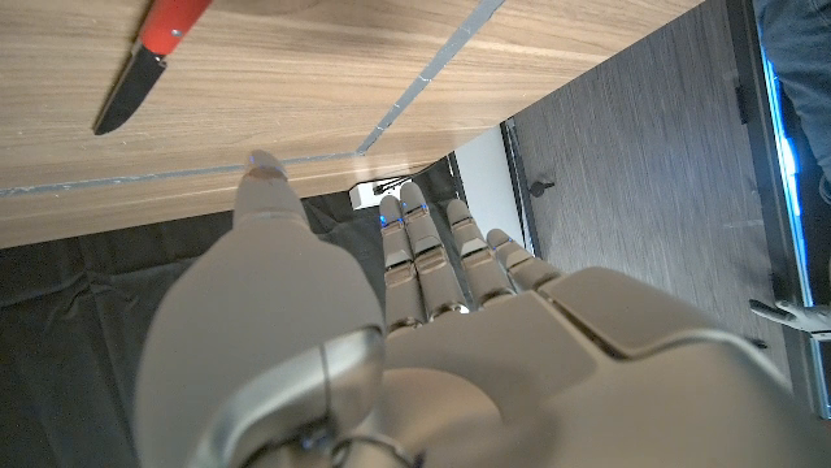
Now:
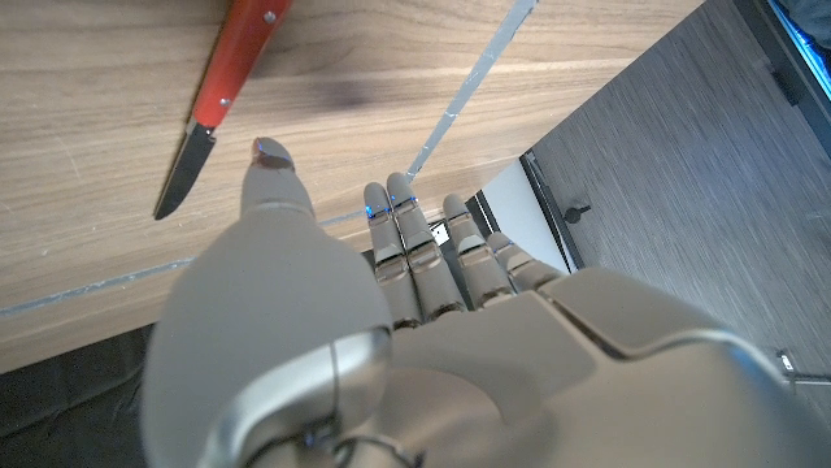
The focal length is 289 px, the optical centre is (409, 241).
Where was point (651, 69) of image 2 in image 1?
[638, 57]
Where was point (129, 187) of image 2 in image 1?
[62, 97]
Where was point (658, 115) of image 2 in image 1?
[633, 106]
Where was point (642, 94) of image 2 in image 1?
[624, 81]
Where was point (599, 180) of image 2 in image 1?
[567, 159]
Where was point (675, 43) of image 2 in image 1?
[666, 35]
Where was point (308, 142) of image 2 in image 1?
[271, 82]
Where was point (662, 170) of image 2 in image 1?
[623, 162]
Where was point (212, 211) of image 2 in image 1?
[161, 133]
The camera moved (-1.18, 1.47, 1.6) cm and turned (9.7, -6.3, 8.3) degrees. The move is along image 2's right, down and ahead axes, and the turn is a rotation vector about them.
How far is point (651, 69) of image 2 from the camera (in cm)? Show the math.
Same point in image 1: (638, 57)
Lens distortion: small, but non-square pixels can throw off triangulation
Depth by eye ≈ 118.9 cm
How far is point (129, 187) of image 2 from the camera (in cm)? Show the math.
Same point in image 1: (62, 97)
Lens distortion: small, but non-square pixels can throw off triangulation
Depth by eye ≈ 19.2 cm
